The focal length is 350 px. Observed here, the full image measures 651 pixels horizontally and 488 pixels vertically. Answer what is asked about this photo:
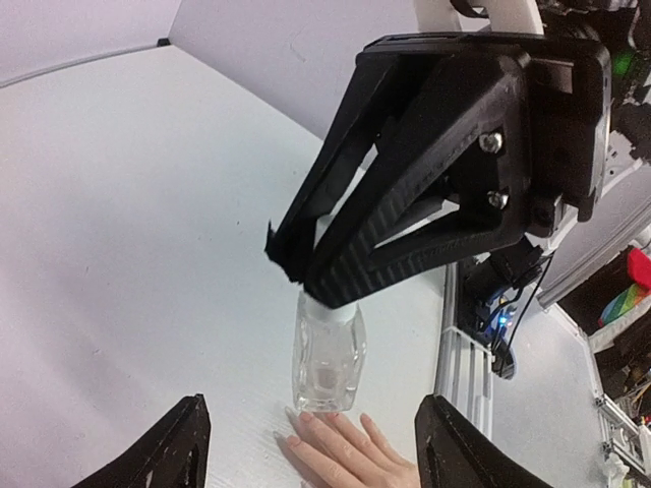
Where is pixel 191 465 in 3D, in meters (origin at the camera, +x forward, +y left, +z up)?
(0.076, 0.034, -0.062)

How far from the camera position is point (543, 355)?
0.545m

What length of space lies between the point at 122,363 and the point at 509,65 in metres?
0.291

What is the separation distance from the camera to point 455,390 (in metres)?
0.375

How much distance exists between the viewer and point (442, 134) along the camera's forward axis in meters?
0.077

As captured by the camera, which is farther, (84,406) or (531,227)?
(84,406)

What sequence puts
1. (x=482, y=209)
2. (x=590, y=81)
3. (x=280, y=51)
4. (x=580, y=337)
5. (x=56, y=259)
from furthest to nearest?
(x=580, y=337) > (x=280, y=51) > (x=56, y=259) > (x=482, y=209) > (x=590, y=81)

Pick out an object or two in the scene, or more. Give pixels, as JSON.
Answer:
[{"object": "clear bottle", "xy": [328, 355]}]

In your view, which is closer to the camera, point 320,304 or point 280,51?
point 320,304

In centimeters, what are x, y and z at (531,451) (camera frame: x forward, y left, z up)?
(36.2, -30.5, -30.4)

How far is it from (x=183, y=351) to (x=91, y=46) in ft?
1.893

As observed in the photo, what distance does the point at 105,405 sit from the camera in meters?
0.200

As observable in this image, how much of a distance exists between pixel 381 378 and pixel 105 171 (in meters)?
0.384

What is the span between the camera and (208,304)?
30.5 cm

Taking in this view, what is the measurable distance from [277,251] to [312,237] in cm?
1.2

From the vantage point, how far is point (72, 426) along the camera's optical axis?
0.579 ft

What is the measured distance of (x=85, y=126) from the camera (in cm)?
36.1

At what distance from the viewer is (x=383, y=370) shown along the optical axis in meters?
0.360
